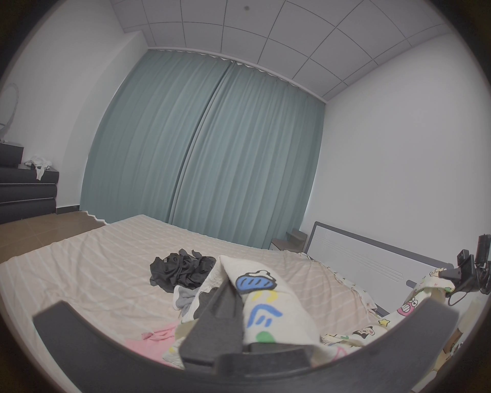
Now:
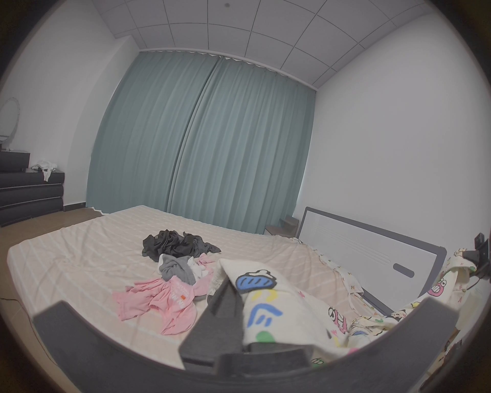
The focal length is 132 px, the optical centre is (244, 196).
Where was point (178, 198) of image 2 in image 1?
[181, 209]
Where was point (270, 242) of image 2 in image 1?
[281, 259]
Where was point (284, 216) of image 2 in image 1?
[290, 230]
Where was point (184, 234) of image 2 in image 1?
[195, 255]
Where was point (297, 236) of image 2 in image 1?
[305, 251]
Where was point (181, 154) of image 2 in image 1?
[187, 161]
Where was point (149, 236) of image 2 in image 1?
[157, 258]
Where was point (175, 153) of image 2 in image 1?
[181, 159]
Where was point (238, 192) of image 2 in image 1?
[246, 204]
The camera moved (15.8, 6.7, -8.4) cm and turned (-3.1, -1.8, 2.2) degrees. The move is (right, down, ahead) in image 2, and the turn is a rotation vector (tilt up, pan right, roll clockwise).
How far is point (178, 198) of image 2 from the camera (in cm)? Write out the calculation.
In image 1: (181, 209)
Lens distortion: small
Corrected for the turn = (181, 209) rotated by (3.1, 1.8, -2.2) degrees = (187, 204)
Parallax in x = 187 − 178 = 9 px, too small to triangulate
Depth ≈ 160.6 cm
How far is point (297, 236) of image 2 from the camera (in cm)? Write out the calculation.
In image 1: (305, 251)
Lens distortion: too large to triangulate
Depth ≈ 160.9 cm
